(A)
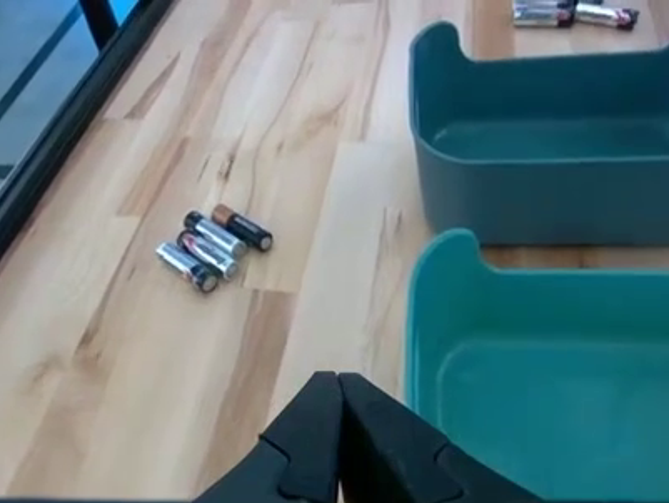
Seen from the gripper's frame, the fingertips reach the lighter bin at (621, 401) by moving 14.9 cm to the right, 7.6 cm down and 13.2 cm forward.
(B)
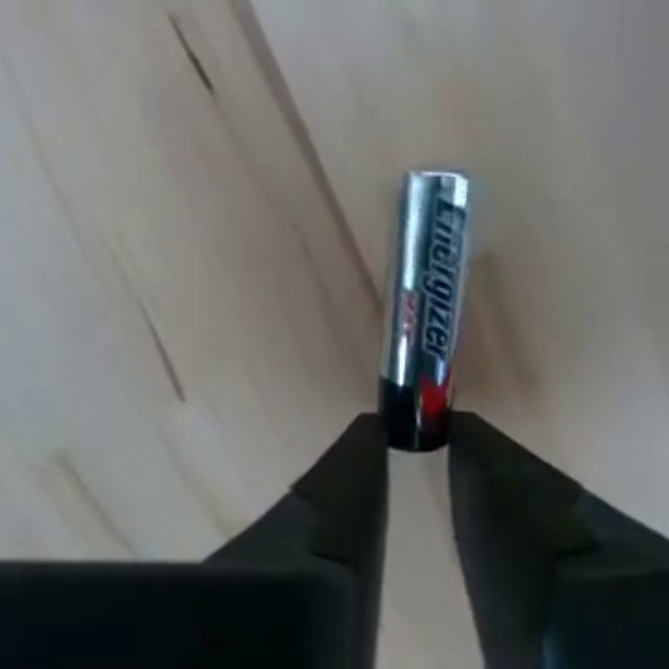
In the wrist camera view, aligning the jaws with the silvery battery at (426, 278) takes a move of 0.1 cm to the right and 3.1 cm up.
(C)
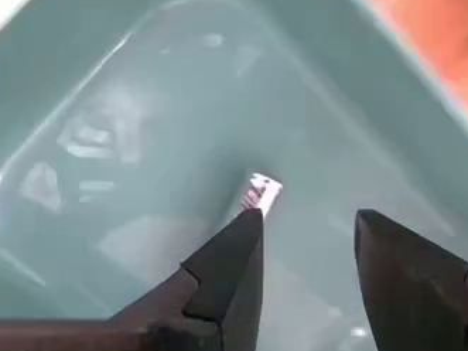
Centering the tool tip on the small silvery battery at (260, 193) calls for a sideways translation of 1.1 cm to the left.
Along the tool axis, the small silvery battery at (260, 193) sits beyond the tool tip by 4.6 cm.
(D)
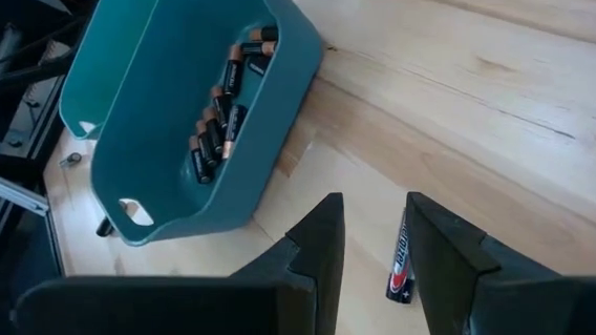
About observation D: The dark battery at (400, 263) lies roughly 8.2 cm from the fingertips.
